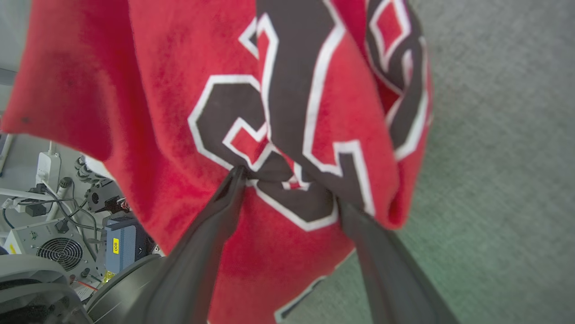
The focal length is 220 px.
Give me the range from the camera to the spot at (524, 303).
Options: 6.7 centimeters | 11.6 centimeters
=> 6.7 centimeters
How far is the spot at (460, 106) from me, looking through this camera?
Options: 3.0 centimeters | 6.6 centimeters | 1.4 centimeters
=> 6.6 centimeters
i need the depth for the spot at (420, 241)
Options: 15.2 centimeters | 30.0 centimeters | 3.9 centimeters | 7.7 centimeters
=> 7.7 centimeters
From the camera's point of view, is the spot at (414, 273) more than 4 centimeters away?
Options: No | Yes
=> Yes
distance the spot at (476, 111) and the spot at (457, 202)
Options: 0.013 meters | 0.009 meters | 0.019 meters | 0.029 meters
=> 0.029 meters
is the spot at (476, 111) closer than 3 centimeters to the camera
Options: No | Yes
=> No
